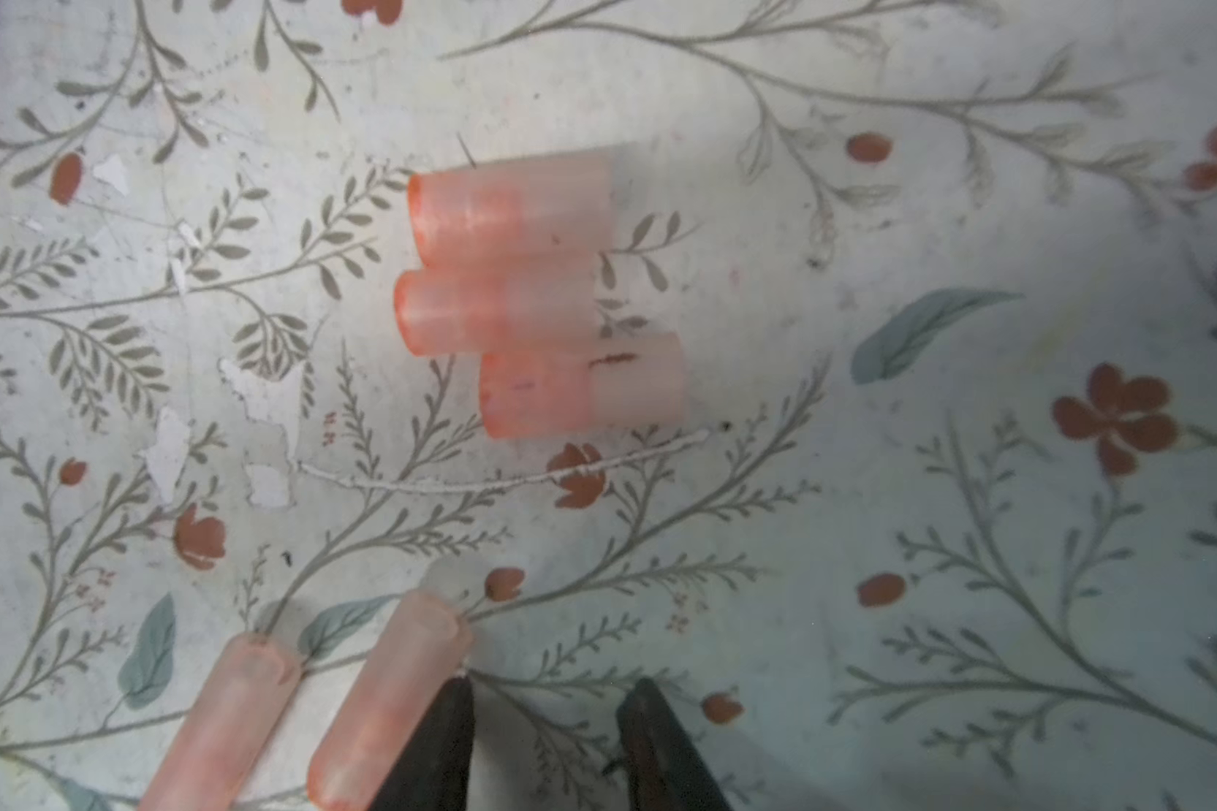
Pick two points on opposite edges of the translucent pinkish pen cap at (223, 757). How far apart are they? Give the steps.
Actual size ≈ 1.5 cm
Opposite edges: (178, 732), (249, 772)
Size in the image = sqrt((249 - 178)^2 + (772 - 732)^2) = 81 px
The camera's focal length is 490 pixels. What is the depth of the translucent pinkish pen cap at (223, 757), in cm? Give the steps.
Distance from the camera = focal length * actual size / size in the image = 490 * 1.5 / 81 = 9.1 cm
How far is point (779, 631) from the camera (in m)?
0.093
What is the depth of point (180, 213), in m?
0.105
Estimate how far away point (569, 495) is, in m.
0.097
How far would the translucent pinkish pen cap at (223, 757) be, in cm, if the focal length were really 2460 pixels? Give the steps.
Distance from the camera = focal length * actual size / size in the image = 2460 * 1.5 / 81 = 45.6 cm
